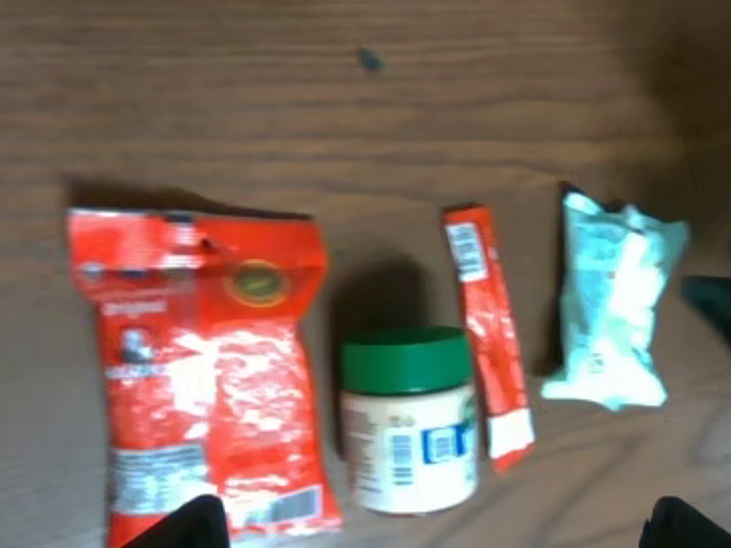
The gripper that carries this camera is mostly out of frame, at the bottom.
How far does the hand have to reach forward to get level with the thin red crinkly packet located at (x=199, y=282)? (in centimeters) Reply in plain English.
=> In the gripper's forward direction, the gap from the tips to the thin red crinkly packet located at (x=199, y=282) measures 19.9 centimeters.
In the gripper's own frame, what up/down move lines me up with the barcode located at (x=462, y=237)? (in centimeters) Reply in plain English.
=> For the arm to point straight at the barcode located at (x=462, y=237), its up/down shift in the tool frame is 6.0 centimeters down.
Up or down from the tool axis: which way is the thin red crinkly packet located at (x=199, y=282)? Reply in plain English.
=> In the end effector's frame, pointing straight at the thin red crinkly packet located at (x=199, y=282) requires the gripper to move down.
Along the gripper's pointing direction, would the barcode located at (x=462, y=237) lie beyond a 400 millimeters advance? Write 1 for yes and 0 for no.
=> 0
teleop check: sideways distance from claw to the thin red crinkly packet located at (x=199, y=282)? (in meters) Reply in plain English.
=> The lateral offset of the thin red crinkly packet located at (x=199, y=282) from the gripper fingertips is 0.105 meters to the left.
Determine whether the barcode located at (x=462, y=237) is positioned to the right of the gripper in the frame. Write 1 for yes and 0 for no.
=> 1
